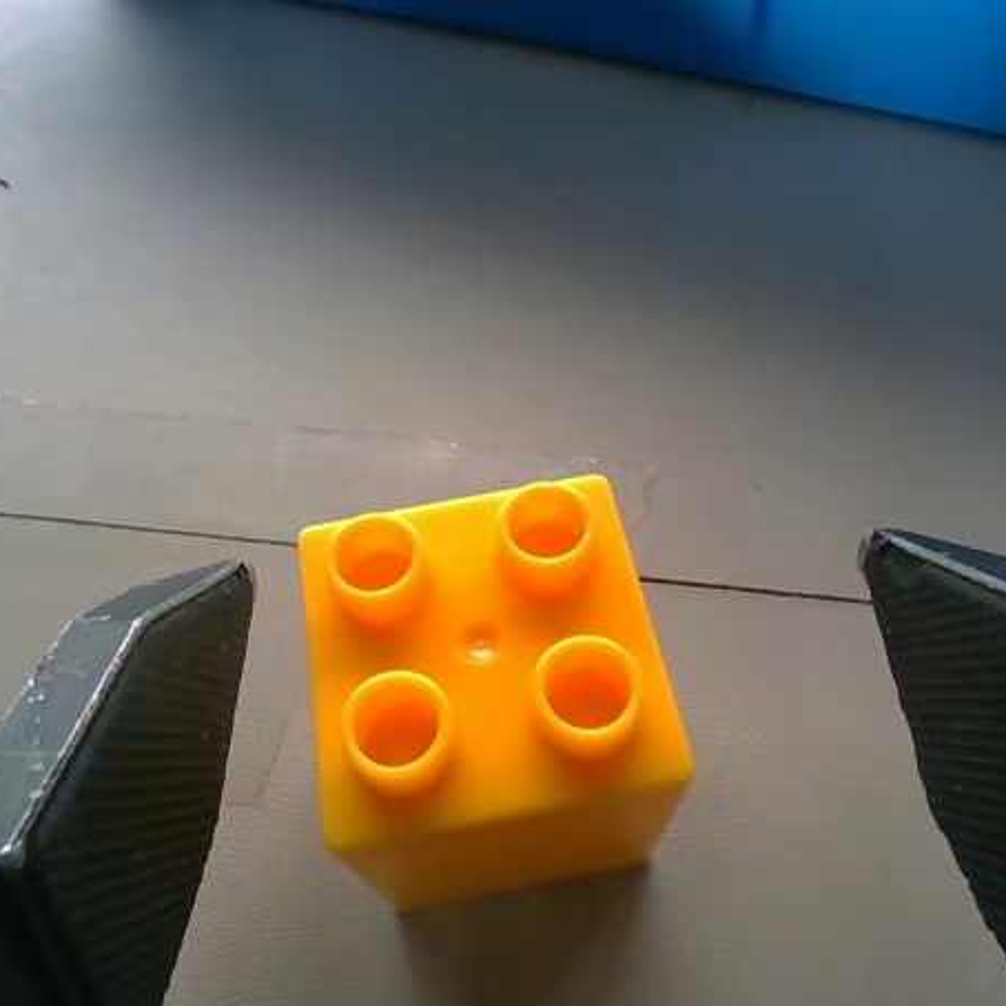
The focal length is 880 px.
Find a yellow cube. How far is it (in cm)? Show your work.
Position in the image: (488, 681)
Edge pixels: (315, 726), (663, 658)
Apparent size = sqrt((663 - 315)^2 + (726 - 658)^2) = 355 px
Real size: about 3.5 cm
Distance from the camera = focal length * real size / apparent size = 880 * 3.5 / 355 = 8.7 cm
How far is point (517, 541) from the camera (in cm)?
9.5
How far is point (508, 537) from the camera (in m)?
0.091
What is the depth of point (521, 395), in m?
0.153
